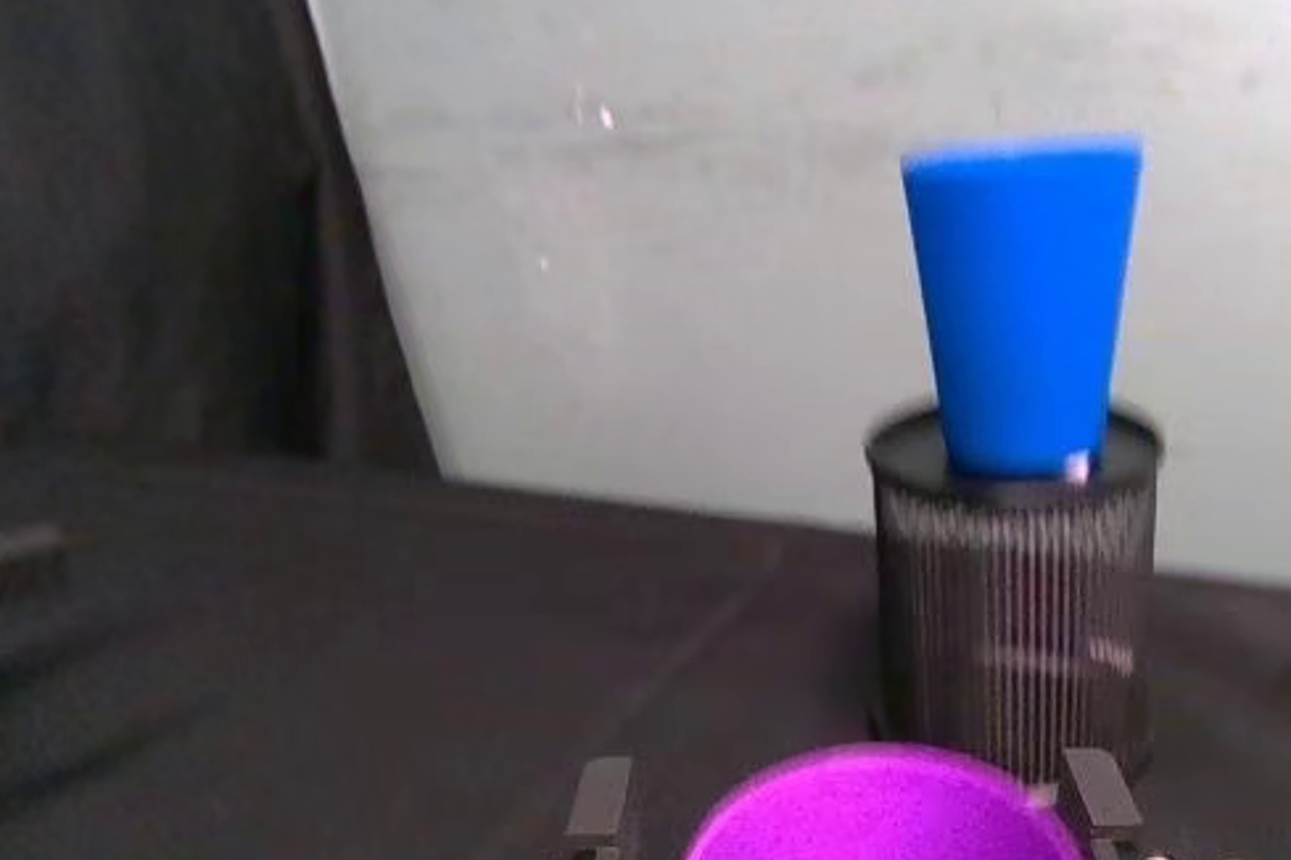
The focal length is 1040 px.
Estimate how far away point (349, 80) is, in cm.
90.2
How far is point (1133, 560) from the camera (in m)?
0.277
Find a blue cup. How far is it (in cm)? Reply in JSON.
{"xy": [1023, 222], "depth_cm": 25.1}
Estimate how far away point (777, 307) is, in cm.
77.3
